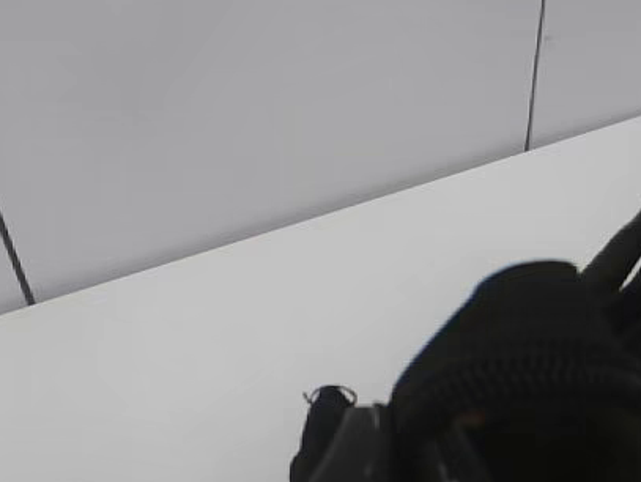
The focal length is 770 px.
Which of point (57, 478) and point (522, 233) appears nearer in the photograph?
point (57, 478)

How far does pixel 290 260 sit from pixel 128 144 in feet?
0.44

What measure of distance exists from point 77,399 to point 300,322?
0.14 m

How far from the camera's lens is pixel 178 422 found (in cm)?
43.9

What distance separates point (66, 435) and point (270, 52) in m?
0.27

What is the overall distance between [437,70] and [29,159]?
0.947 ft

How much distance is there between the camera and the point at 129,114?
499 mm

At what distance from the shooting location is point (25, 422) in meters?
0.45

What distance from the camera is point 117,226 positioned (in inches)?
21.20

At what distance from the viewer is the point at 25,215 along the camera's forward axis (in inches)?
19.96

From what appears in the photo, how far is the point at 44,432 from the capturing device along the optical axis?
0.44m

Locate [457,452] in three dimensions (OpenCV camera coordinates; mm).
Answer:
(18, 28, 99)

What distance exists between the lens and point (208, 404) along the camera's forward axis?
448 millimetres

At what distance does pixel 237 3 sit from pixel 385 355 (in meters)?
0.23

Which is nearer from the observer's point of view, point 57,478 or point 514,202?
point 57,478

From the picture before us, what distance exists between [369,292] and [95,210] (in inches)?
7.40

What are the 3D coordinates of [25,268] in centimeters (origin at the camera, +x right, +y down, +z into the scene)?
(-19.1, 1.8, 52.8)

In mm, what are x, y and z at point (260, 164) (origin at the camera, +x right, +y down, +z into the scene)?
(-42, -54, 559)

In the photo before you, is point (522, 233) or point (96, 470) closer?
point (96, 470)

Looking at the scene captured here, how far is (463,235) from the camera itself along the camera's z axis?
1.832 feet

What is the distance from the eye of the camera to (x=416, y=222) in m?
0.58
